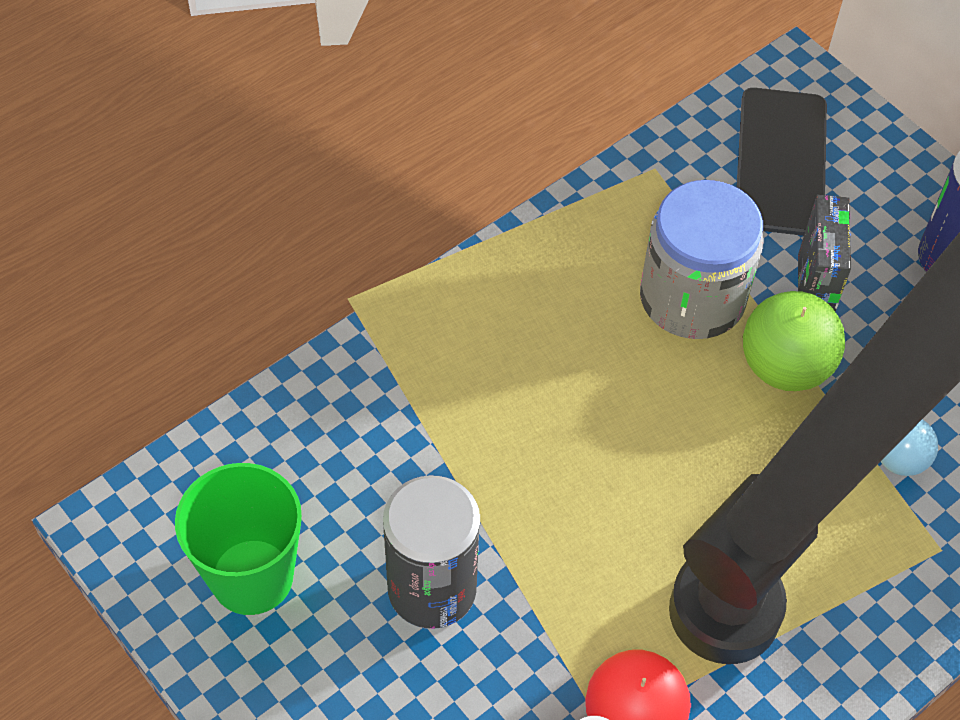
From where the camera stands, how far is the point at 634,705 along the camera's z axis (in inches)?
43.48

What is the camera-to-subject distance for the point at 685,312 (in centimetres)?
130.4

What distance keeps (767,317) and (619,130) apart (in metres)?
1.18

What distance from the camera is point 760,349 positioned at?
1.27 metres

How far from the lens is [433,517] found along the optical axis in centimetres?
111.3

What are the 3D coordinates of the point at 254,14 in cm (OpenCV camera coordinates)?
(-34.7, -53.2, 251.8)

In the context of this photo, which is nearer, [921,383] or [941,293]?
[941,293]

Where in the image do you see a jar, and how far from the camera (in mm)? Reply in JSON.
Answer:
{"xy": [701, 259], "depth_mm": 1250}

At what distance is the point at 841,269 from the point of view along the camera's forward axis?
1.28m

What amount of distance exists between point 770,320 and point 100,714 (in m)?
1.04

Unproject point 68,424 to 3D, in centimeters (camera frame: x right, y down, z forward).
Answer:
(-53.5, 8.4, 212.7)

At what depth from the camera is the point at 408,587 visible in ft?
3.75

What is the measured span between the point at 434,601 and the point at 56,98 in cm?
150.6

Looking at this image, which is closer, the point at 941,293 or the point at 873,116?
the point at 941,293

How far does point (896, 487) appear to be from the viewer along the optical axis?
127.1cm

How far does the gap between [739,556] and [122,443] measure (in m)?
1.22

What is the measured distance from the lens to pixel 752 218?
127.1 centimetres

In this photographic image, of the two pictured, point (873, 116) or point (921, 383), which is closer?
point (921, 383)

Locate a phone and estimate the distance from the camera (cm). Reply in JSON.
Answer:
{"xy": [782, 155], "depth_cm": 143.4}
